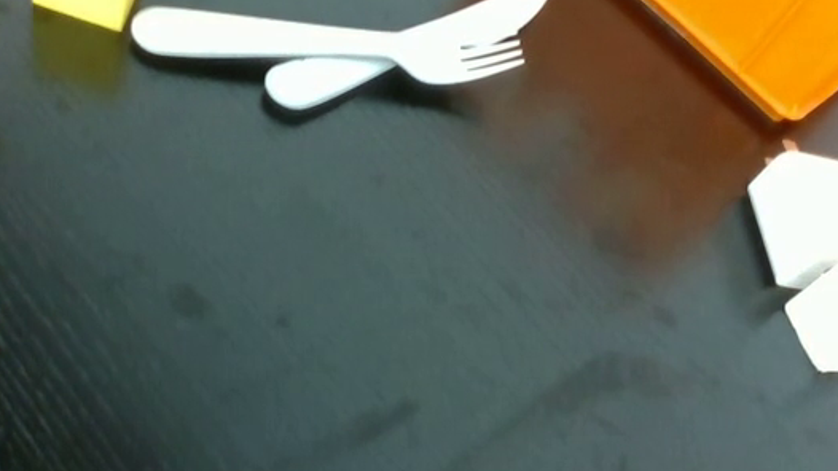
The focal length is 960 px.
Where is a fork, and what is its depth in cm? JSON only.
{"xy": [309, 37], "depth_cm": 39.8}
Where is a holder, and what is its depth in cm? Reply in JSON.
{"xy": [738, 13], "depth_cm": 46.1}
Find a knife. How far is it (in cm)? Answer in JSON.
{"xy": [325, 81], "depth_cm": 39.4}
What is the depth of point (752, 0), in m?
0.453
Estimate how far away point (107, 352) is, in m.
0.307
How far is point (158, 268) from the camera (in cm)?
32.9
